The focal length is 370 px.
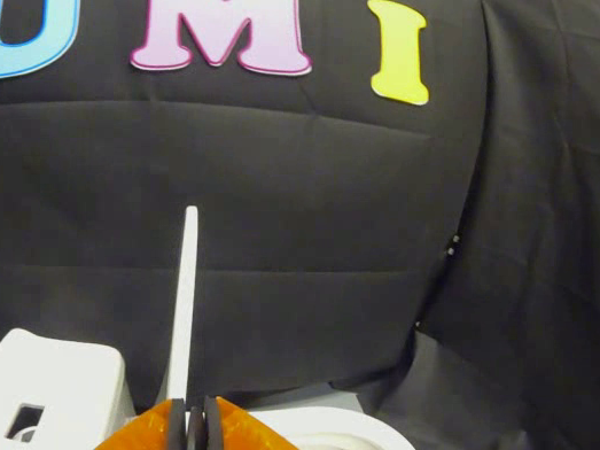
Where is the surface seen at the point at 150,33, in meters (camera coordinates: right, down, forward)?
(-0.272, -0.462, 0.621)

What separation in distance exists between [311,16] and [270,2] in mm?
99

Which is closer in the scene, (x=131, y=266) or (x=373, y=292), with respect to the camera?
(x=131, y=266)

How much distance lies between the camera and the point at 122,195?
28.46 inches

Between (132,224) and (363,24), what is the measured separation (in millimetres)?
777

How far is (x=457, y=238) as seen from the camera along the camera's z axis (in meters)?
1.090

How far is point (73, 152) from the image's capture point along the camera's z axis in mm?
651

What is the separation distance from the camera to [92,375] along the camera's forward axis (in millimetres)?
401

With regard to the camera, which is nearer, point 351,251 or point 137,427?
point 137,427

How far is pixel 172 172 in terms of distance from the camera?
0.743 m

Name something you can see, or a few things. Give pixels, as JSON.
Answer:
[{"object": "white lid", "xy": [182, 309]}]

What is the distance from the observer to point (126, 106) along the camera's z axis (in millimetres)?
659

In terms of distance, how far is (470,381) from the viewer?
103.4cm

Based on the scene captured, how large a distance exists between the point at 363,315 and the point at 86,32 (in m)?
1.106

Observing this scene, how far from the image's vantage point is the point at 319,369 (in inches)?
45.01

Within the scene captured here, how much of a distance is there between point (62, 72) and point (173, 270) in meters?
0.579

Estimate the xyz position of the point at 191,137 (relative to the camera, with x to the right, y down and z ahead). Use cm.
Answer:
(-21.9, -21.3, 72.9)
